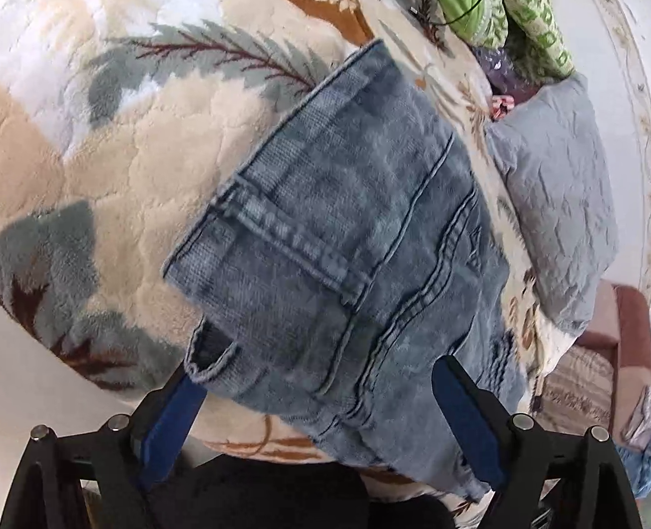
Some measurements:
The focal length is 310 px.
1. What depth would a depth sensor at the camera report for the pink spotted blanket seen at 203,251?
Pink spotted blanket not visible.
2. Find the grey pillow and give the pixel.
555,201
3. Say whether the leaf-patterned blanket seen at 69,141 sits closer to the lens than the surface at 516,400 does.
Yes.
